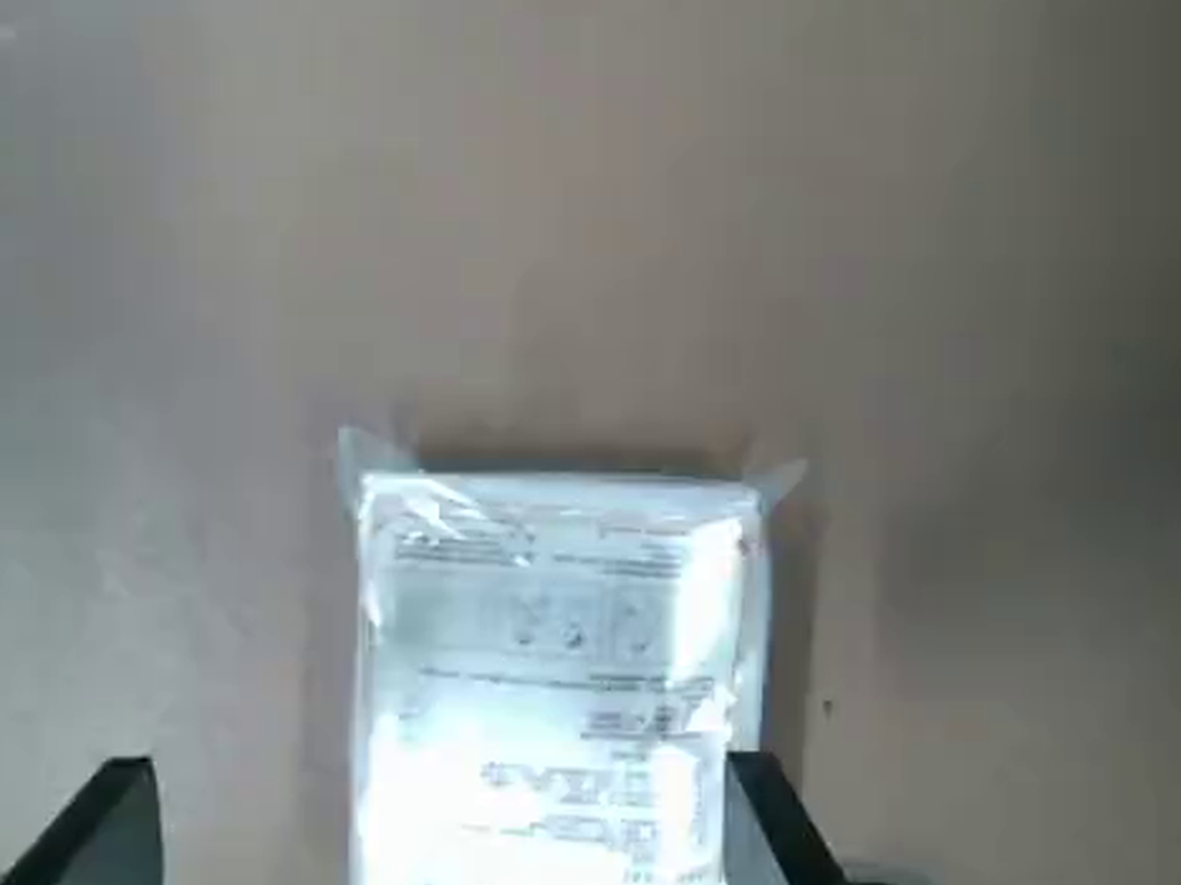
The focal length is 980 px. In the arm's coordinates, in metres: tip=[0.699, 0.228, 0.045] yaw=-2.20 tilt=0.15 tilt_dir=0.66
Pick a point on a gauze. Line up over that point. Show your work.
Gauze: at (551, 674)
Where the gripper would land: (476, 707)
Offset right in the picture ≈ 0.014 m
Offset up in the picture ≈ 0.006 m
Picture right, in the arm's axes = (cos(yaw), sin(yaw)) = (cos(-2.20), sin(-2.20)) = (-0.589, -0.808)
Picture up, in the arm's axes = (-sin(yaw), cos(yaw)) = (0.808, -0.589)
Move = offset right · picture right + offset up · picture up = 0.014 · (-0.589, -0.808) + 0.006 · (0.808, -0.589) = (-0.003, -0.015) m
New position = tip + move = (0.699, 0.228) + (-0.003, -0.015) = (0.696, 0.213) m
Length of the move = √((-0.003)² + (-0.015)²) = 0.015 m
Already lined up (within 0.02 m)? 0.015 < 0.02, so yes
